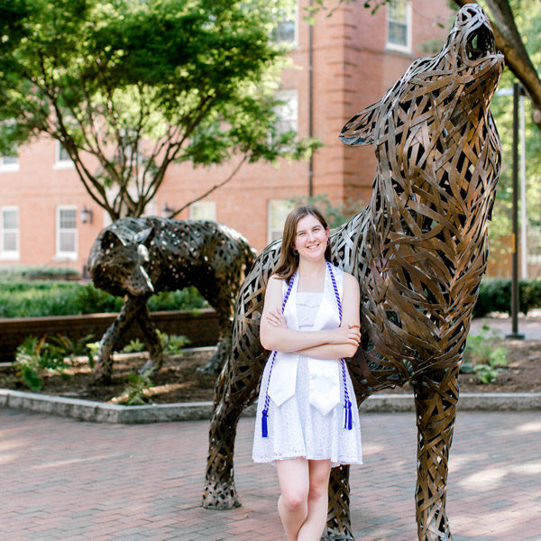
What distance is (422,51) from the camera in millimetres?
27172

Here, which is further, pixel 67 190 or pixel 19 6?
pixel 67 190

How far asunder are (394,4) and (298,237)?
22746mm

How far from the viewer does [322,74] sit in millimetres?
25047

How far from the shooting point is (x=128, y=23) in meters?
13.1

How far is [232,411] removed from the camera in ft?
16.9

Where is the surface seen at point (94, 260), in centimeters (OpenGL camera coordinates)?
(-208, 12, -933)

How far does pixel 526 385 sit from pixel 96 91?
967cm

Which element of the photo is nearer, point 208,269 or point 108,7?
point 208,269

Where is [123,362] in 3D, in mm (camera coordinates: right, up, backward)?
(-2214, -1388, -11883)

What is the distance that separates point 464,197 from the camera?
3785 millimetres

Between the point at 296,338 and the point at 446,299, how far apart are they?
2.53 ft

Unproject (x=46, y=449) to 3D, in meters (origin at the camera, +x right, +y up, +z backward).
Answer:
(-2.06, -1.65, -7.28)

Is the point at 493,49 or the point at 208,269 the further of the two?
the point at 208,269

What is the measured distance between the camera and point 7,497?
568 centimetres

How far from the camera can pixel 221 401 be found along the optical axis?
5203 millimetres

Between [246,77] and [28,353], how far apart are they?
6793 mm

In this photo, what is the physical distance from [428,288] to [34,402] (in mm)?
6522

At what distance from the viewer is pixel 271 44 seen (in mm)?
15125

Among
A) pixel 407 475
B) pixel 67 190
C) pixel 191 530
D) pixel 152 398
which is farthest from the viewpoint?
pixel 67 190

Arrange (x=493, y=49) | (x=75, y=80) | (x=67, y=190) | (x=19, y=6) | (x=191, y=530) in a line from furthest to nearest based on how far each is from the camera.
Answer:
(x=67, y=190)
(x=75, y=80)
(x=19, y=6)
(x=191, y=530)
(x=493, y=49)

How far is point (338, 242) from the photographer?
4.52m

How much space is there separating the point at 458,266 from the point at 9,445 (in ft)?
17.0
